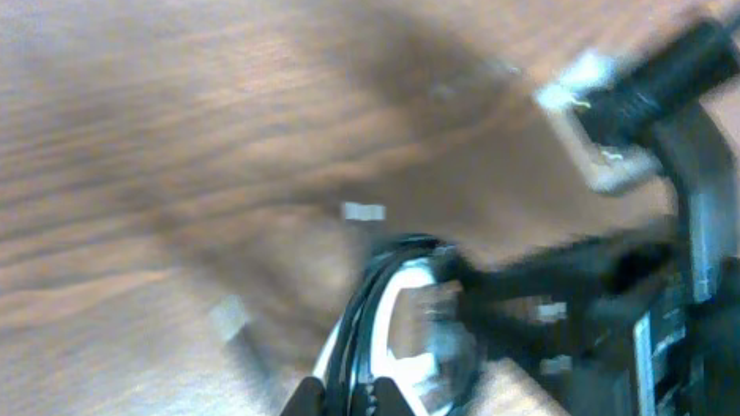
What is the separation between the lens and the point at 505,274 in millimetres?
206

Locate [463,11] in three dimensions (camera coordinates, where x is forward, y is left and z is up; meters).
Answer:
(0.390, -0.069, 0.146)

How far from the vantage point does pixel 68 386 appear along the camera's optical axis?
22.6 centimetres

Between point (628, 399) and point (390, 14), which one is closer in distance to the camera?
point (628, 399)

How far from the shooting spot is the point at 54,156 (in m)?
0.25

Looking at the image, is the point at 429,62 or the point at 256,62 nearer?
the point at 256,62

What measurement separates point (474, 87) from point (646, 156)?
23.3 centimetres

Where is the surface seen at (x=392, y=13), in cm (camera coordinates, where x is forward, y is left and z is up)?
(36.4, -1.5, 13.6)

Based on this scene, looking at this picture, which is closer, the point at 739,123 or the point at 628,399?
the point at 628,399

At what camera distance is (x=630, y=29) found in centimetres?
46.1

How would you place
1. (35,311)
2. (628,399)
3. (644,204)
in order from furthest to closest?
(644,204)
(35,311)
(628,399)

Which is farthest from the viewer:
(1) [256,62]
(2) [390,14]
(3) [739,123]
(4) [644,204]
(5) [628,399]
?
(3) [739,123]

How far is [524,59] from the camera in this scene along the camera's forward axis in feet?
1.31

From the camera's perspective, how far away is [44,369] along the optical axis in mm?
224

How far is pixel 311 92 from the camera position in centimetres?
32.1

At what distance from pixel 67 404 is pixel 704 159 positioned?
0.877 ft

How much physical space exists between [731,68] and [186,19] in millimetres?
270

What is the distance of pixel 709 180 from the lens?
155 mm

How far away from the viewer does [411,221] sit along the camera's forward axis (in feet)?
1.05

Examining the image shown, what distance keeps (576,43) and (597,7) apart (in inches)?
2.08

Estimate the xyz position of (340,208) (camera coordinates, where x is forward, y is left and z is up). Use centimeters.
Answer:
(30.4, 1.8, -0.1)

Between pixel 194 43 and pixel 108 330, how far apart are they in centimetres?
16.9

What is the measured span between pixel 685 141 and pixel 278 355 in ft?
0.67
